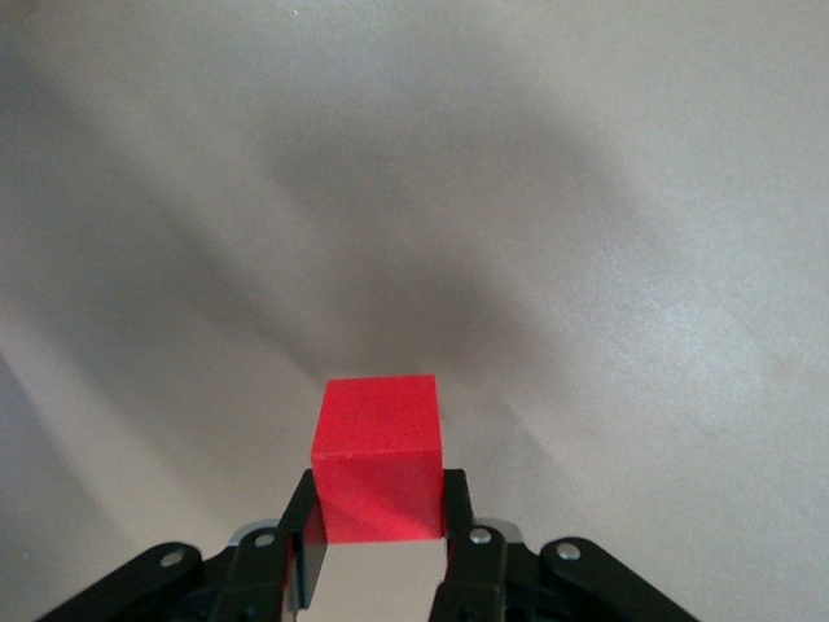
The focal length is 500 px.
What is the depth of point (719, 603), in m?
0.205
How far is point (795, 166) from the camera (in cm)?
16.5
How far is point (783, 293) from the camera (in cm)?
17.4
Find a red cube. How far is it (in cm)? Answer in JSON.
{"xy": [376, 452], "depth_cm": 12.7}
